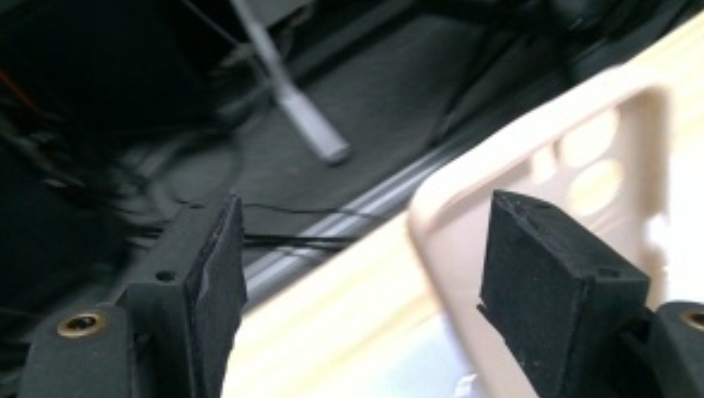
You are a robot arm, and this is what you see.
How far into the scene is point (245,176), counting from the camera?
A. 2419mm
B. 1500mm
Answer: B
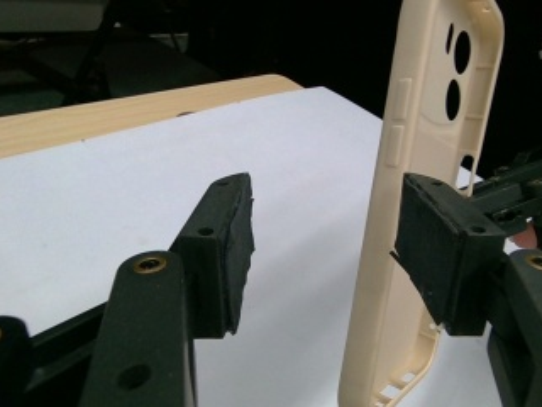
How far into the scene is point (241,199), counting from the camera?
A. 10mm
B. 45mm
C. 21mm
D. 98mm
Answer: D
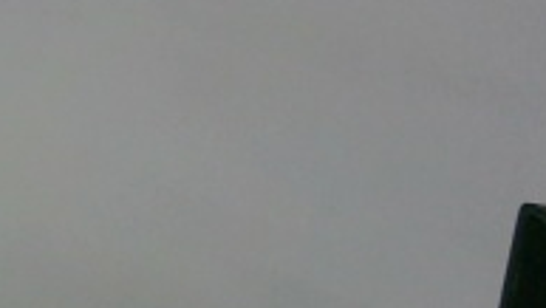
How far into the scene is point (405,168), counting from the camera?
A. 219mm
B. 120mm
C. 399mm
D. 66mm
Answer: A
